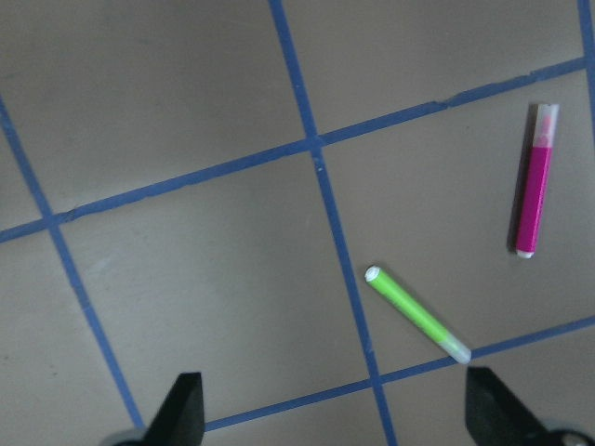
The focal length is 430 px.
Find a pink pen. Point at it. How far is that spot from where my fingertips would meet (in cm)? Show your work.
Where the fingertips would meet: pixel (331, 378), depth ≈ 16.0 cm
Pink pen: pixel (535, 185), depth ≈ 37.0 cm
Forward = object depth − fingertip depth = 37.0 − 16.0 = 21.0 cm
Right of the fingertips ≈ 19.1 cm
Down from the fingertips ≈ -9.0 cm
Total distance = √(forward² + right² + down²) = √(21.0² + 19.1² + (-9.0)²) = 29.8 cm
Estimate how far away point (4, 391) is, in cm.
41.7
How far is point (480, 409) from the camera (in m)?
0.134
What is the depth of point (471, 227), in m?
0.389
